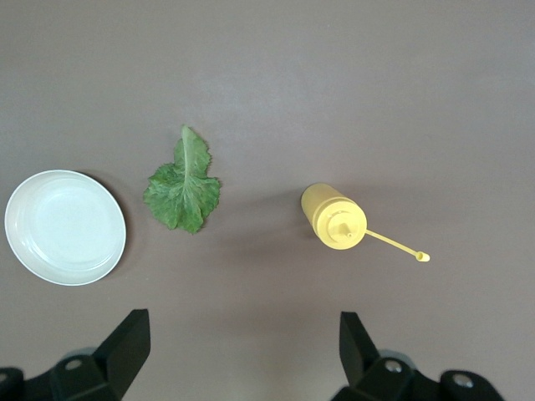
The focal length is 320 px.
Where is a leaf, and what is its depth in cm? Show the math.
Location: (180, 195)
Edge pixels: (163, 222), (207, 153)
Apparent span = sqrt((207 - 163)**2 + (222 - 153)**2) = 82 px
Actual span ~ 13.9 cm
Depth = focal length * actual span / apparent span = 320 * 13.9 / 82 = 54.2 cm
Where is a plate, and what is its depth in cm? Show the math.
Location: (65, 227)
Edge pixels: (5, 228), (124, 228)
Apparent span = 124 - 5 = 119 px
Actual span ~ 19.8 cm
Depth = focal length * actual span / apparent span = 320 * 19.8 / 119 = 53.2 cm
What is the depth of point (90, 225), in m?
0.55
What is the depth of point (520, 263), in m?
0.57
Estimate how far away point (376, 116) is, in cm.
52.6
